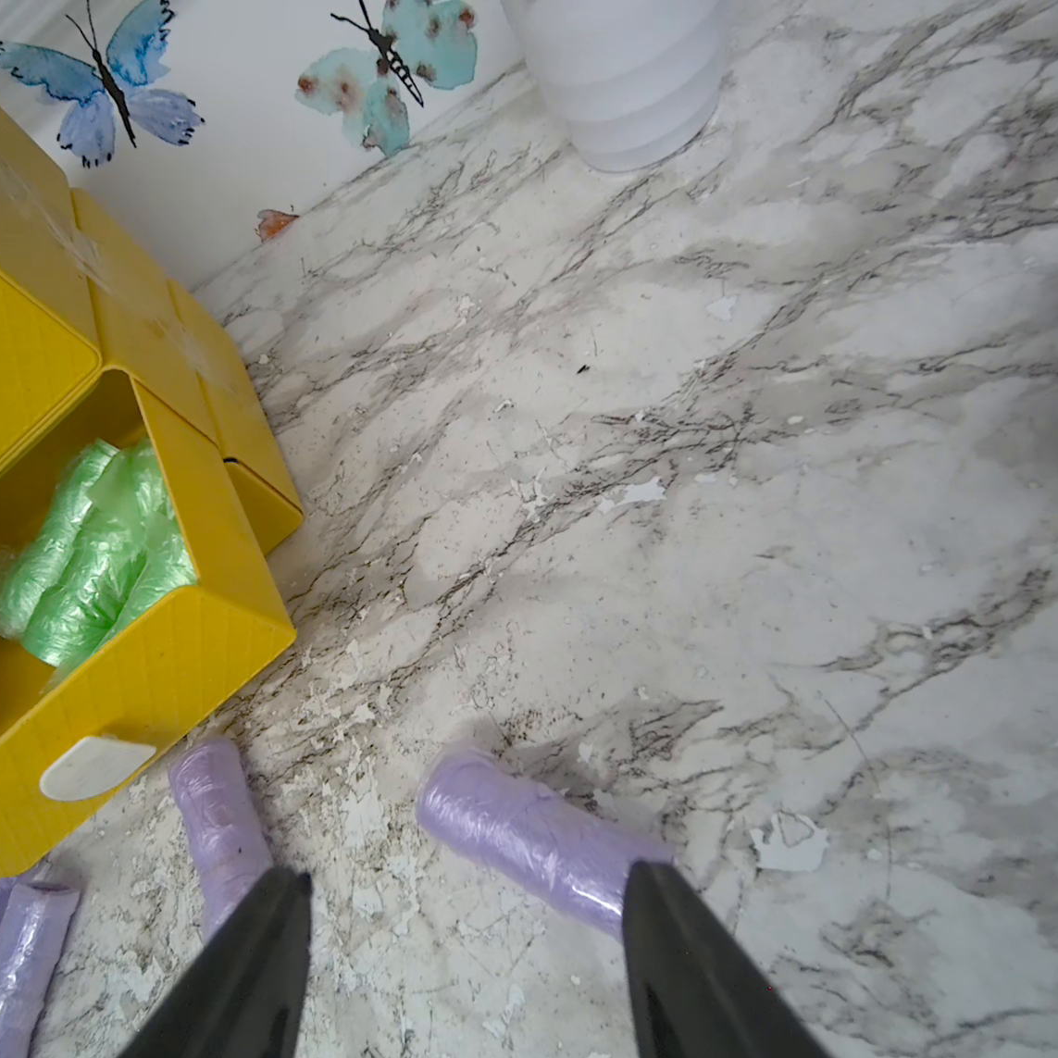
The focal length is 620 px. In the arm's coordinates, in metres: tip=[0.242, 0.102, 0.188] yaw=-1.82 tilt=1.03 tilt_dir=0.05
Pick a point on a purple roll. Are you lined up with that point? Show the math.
Purple roll: at (497, 815)
Spot straight below the gripper: (657, 912)
Offset right in the picture ≈ -0.052 m
Offset up in the picture ≈ 0.031 m
Picture right, in the arm's axes = (cos(yaw), sin(yaw)) = (cos(-1.82), sin(-1.82)) = (-0.247, -0.969)
Picture up, in the arm's axes = (-sin(yaw), cos(yaw)) = (0.969, -0.247)
Move = offset right × picture right + offset up × picture up = -0.052 × (-0.247, -0.969) + 0.031 × (0.969, -0.247) = (0.043, 0.043) m
New position = tip + move = (0.242, 0.102) + (0.043, 0.043) = (0.285, 0.145) m
Distance to move = √(0.043² + 0.043²) = 0.061 m
Lined up (within 0.02 m)? 0.061 ≥ 0.02, so no
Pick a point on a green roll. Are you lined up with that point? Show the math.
Green roll: at (29, 576)
Spot straight below the gripper: (657, 912)
Offset right in the picture ≈ -0.264 m
Offset up in the picture ≈ 0.133 m
Picture right, in the arm's axes = (cos(yaw), sin(yaw)) = (cos(-1.82), sin(-1.82)) = (-0.247, -0.969)
Picture up, in the arm's axes = (-sin(yaw), cos(yaw)) = (0.969, -0.247)
Move = offset right × picture right + offset up × picture up = -0.264 × (-0.247, -0.969) + 0.133 × (0.969, -0.247) = (0.194, 0.223) m
New position = tip + move = (0.242, 0.102) + (0.194, 0.223) = (0.436, 0.325) m
Distance to move = √(0.194² + 0.223²) = 0.296 m
Lined up (within 0.02 m)? 0.296 ≥ 0.02, so no
